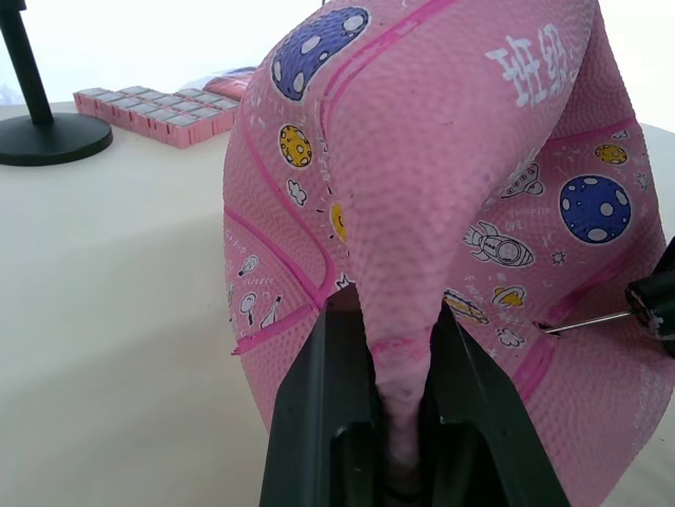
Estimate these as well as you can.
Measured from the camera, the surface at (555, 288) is 143 mm away.
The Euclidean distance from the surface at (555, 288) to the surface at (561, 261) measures 10 mm.
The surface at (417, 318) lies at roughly 60 mm from the camera.
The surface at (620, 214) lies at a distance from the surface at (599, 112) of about 37 mm.
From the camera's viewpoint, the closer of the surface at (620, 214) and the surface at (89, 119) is the surface at (620, 214).
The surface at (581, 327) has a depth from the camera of 134 mm.
